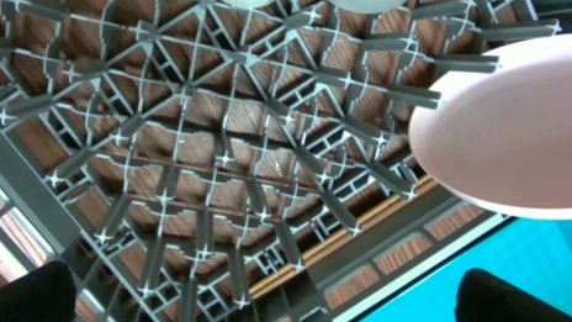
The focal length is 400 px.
- What is the depth value of pixel column 555, row 295? In centimetres, please.
= 49.6
- Let me know the depth of pixel column 351, row 238. In centimetres, please.
= 39.1
- Compute the depth of pixel column 236, row 291 in camera coordinates. In centimetres, please.
= 34.1
- What's the depth of pixel column 68, row 10 in this frame? In centimetres, please.
= 31.2
- Work out how far pixel column 264, row 19 is from the camera's viewpoint. In centimetres, please.
= 34.0
- Quick one: depth of pixel column 56, row 147? In centimetres, please.
= 34.0
